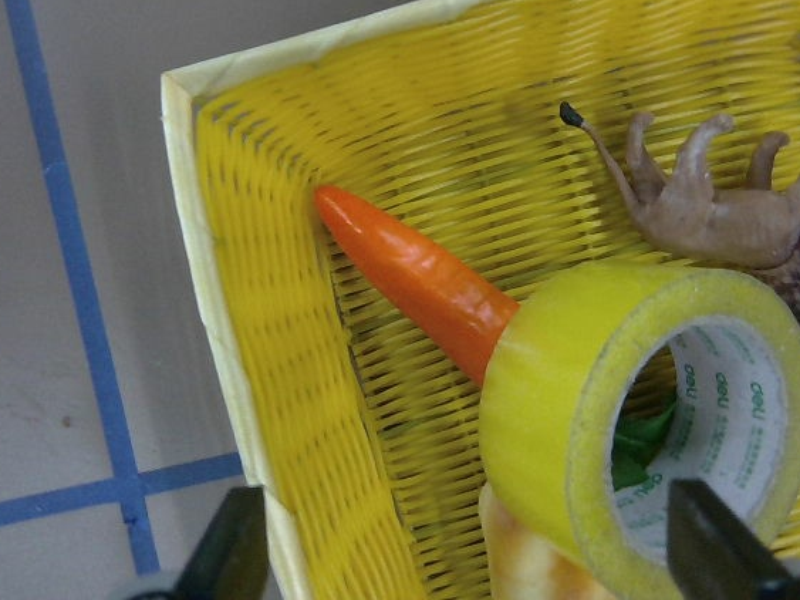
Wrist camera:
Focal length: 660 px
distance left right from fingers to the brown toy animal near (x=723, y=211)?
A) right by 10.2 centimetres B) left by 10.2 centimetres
A)
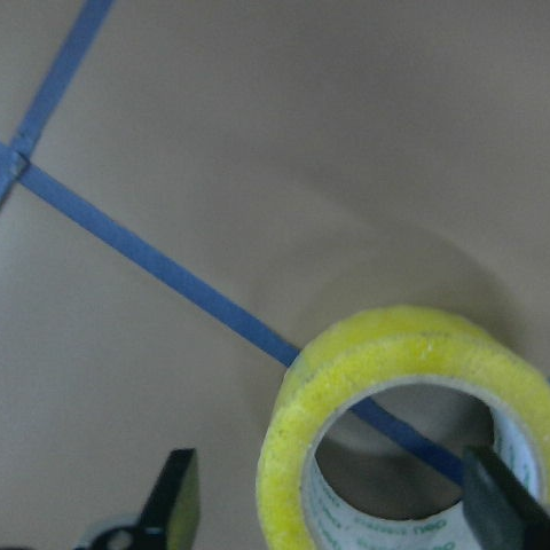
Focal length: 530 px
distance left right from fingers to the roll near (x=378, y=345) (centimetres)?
right by 1.8 centimetres
